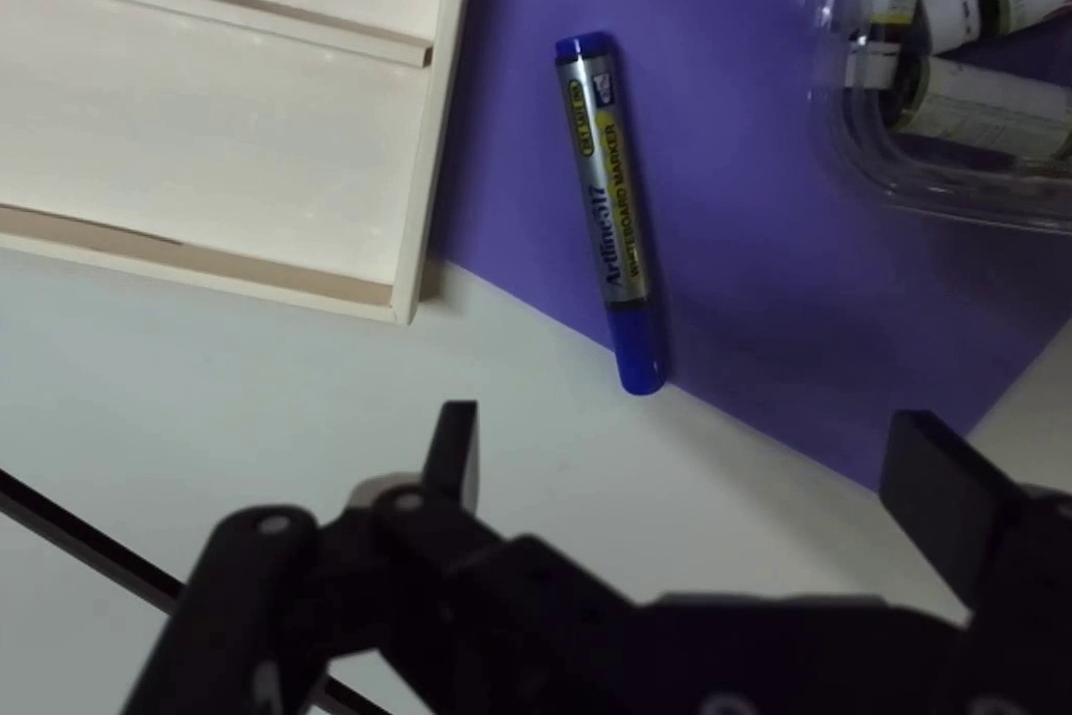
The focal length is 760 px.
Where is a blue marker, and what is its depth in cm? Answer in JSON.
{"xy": [613, 208], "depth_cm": 25.8}
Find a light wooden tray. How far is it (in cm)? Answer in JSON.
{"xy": [188, 135], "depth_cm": 26.6}
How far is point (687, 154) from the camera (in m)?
0.269
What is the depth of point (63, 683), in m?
0.359
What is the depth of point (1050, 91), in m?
0.242
